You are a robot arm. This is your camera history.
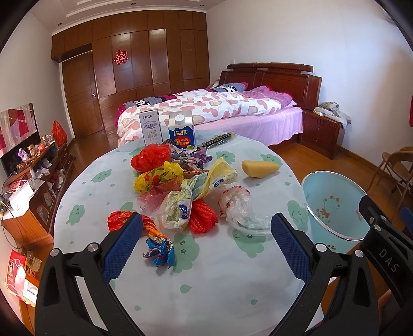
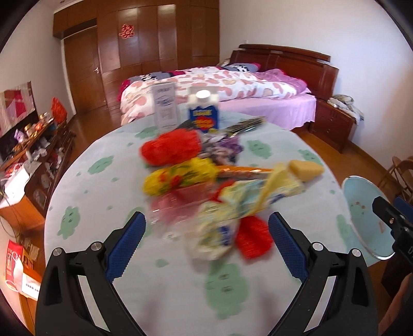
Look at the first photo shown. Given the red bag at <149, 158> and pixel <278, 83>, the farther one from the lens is pixel <278, 83>.
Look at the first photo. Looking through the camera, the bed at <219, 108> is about 47in away.
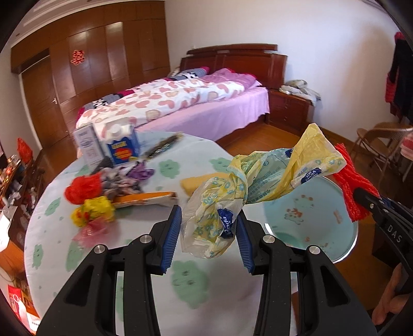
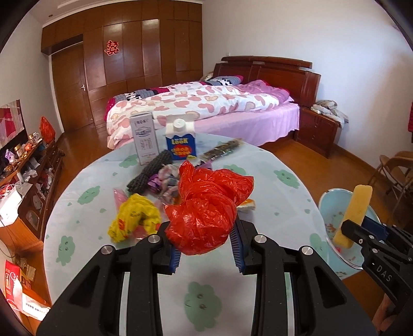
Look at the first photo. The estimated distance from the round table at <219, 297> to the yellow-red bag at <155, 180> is 9in.
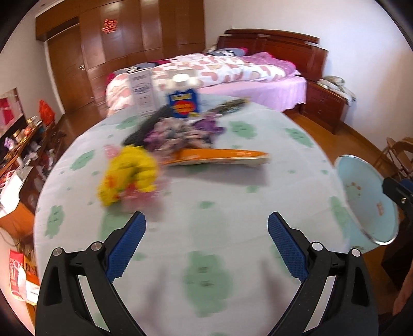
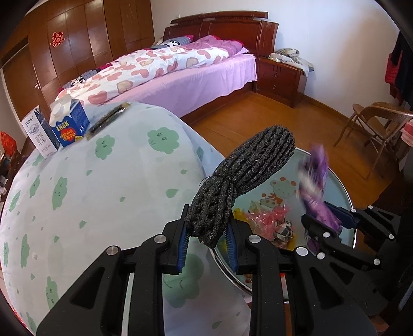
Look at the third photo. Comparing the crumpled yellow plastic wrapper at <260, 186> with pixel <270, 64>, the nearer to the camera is the crumpled yellow plastic wrapper at <260, 186>.
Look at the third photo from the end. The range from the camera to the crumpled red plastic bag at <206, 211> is 3in.
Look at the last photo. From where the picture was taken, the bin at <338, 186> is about 7in away.
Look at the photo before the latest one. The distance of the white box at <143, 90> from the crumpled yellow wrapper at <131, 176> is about 9in.
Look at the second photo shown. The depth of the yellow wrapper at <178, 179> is 8in.
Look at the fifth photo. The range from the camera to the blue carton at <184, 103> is 13in.
